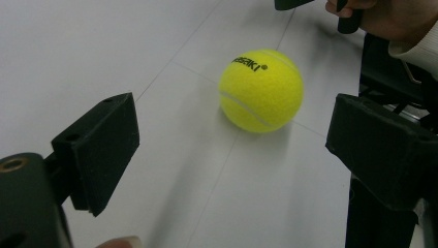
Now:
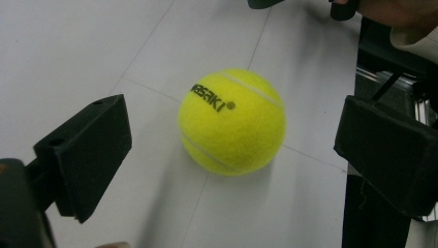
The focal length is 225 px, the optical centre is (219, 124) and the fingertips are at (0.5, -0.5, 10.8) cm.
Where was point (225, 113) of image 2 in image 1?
[260, 71]
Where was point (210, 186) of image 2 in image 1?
[239, 144]
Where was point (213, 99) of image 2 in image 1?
[251, 63]
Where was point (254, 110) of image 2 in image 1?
[281, 71]
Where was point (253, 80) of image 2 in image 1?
[280, 54]
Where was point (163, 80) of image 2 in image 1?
[202, 66]
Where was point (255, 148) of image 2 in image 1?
[281, 100]
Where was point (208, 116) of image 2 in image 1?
[246, 74]
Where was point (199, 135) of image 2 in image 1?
[239, 89]
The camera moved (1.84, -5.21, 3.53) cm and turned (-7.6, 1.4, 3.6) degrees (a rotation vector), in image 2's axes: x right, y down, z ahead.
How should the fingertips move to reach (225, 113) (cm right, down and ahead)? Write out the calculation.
Match in image 1: (260, 71)
Lens distortion: small
With the camera's turn undone = (260, 71) rotated by (7.6, -1.4, -3.6) degrees = (251, 36)
Parallax in y = 36 - 113 = -77 px
Pixels from centre = 36 - 124 = -88 px
Depth = (focal length · move down - pixels from centre · move ahead) / parallax = (225 · (-5.21) - (-88) · 3.53) / (-77) = (-1172.25 - (-310.64)) / (-77) = -861.61 / (-77) = 11.2 cm
Right of the camera = (x - centre x) · depth / focal length = (225 - 219) · 11.2 / 225 = 0.3 cm
Down from the camera = (y - centre y) · depth / focal length = (113 - 124) · 11.2 / 225 = -0.5 cm
From the fingertips = (right, down, depth) - fingertips = (0.3, -0.5, 11.2) - (0.5, -0.5, 10.8) = (-0.2, 0.0, 0.4) cm
Between the fingers? yes
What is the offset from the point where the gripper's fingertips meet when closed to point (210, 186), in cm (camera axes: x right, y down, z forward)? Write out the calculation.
Match in image 1: (239, 144)
Lens distortion: small
With the camera's turn undone = (239, 144) rotated by (7.6, -1.4, -3.6) degrees = (234, 113)
Parallax in y = 113 - 186 = -73 px
Pixels from centre = 113 - 124 = -11 px
Depth = (focal length · move down - pixels from centre · move ahead) / parallax = (225 · (-5.21) - (-11) · 3.53) / (-73) = (-1172.25 - (-38.83)) / (-73) = -1133.42 / (-73) = 15.5 cm
Right of the camera = (x - centre x) · depth / focal length = (210 - 219) · 15.5 / 225 = -0.6 cm
Down from the camera = (y - centre y) · depth / focal length = (186 - 124) · 15.5 / 225 = 4.3 cm
From the fingertips = (right, down, depth) - fingertips = (-0.6, 4.3, 15.5) - (0.5, -0.5, 10.8) = (-1.1, 4.8, 4.7) cm
Between the fingers? no
